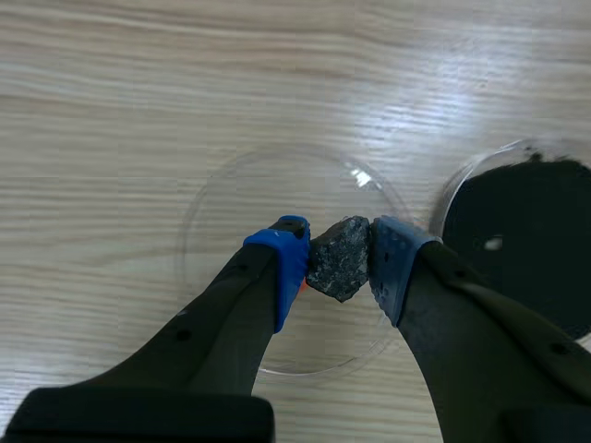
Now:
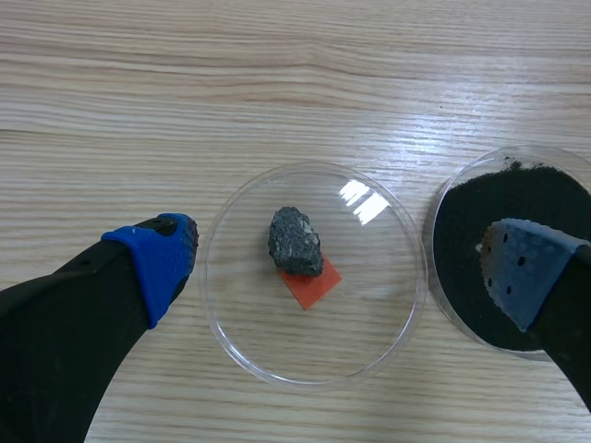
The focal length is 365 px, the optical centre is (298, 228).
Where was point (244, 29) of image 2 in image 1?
out of view
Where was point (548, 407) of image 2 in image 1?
hidden
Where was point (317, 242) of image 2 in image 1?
moved
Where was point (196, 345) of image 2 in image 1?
hidden
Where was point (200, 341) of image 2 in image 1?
hidden
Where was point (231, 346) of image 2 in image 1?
hidden
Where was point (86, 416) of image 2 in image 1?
on the gripper
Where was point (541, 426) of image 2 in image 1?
hidden
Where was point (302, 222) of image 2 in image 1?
moved
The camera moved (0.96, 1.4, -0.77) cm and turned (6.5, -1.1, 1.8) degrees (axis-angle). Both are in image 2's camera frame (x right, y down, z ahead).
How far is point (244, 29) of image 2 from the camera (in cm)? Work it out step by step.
Match in image 1: out of view, so can't triangulate
Depth: about 17.3 cm
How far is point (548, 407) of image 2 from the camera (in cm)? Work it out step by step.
Match in image 1: hidden, so can't triangulate
Depth: about 15.6 cm
